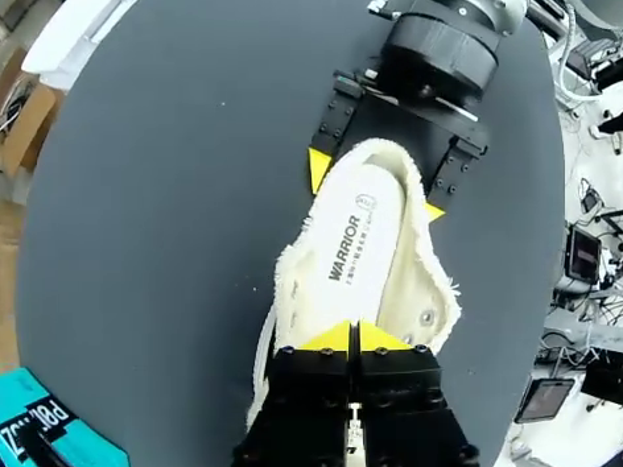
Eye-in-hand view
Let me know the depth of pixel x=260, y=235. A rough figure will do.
23cm.
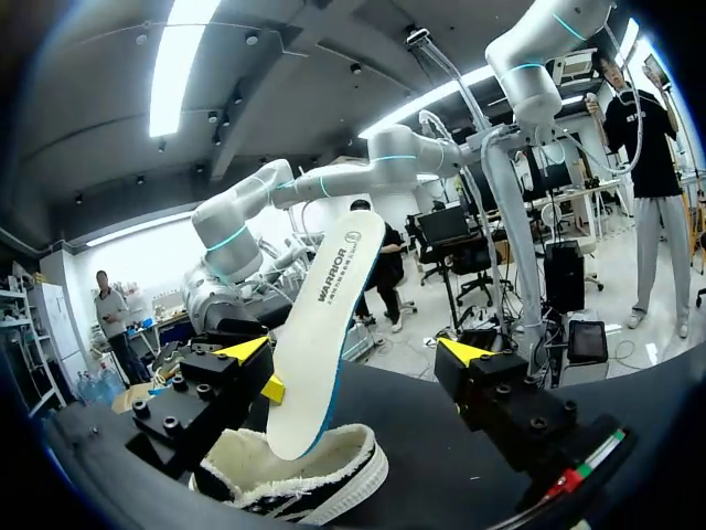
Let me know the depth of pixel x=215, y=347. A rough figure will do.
21cm.
